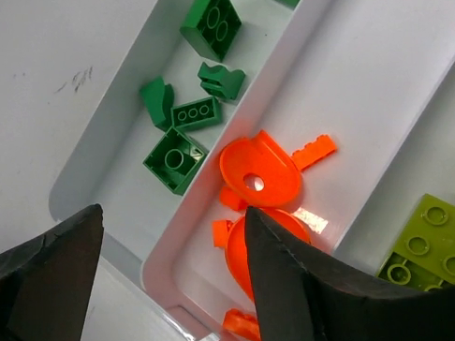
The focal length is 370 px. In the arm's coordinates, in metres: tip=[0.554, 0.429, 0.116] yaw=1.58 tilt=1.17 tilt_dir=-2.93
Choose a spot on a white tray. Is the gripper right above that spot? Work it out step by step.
White tray: pixel (397, 25)
Where the gripper would land: (230, 229)
Error right in the picture ≈ 0.100 m
Error up in the picture ≈ 0.112 m
Picture right, in the arm's axes = (cos(yaw), sin(yaw)) = (cos(1.58), sin(1.58)) = (-0.009, 1.000)
Picture up, in the arm's axes = (-sin(yaw), cos(yaw)) = (-1.000, -0.009)
Move = error right × picture right + error up × picture up = 0.100 × (-0.009, 1.000) + 0.112 × (-1.000, -0.009) = (-0.113, 0.099) m
New position = tip + move = (0.554, 0.429) + (-0.113, 0.099) = (0.441, 0.528) m
Distance to move = √((-0.113)² + 0.099²) = 0.150 m
Lined up (within 0.02 m)? 0.150 ≥ 0.02, so no
